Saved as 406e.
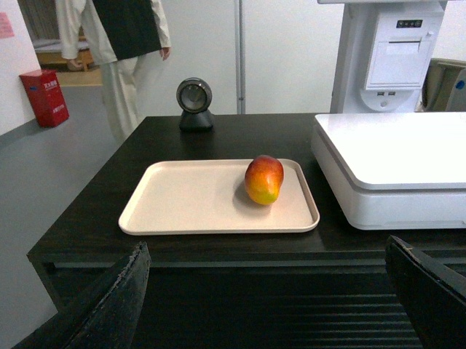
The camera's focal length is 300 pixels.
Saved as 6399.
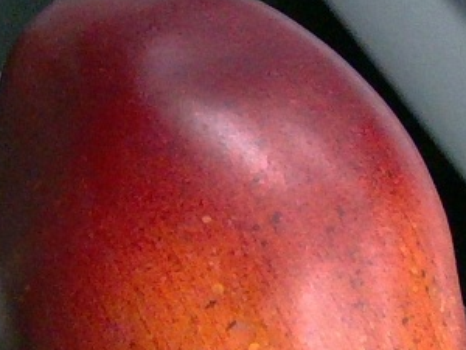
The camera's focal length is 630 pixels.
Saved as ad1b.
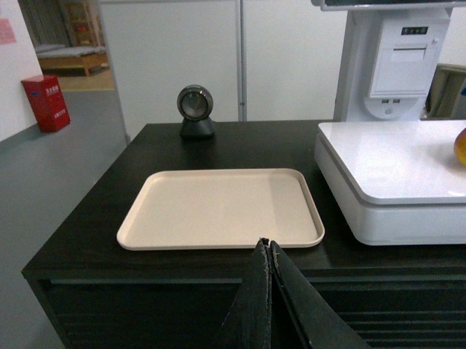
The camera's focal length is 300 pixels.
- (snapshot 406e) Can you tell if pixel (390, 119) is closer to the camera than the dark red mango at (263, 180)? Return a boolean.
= false
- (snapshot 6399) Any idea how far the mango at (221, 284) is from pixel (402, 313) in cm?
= 2.0
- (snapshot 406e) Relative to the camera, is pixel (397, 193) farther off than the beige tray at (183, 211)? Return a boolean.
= false
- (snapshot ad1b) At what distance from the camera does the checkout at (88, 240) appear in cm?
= 43.6
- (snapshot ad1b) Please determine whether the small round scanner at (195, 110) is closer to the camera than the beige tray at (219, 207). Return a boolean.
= false
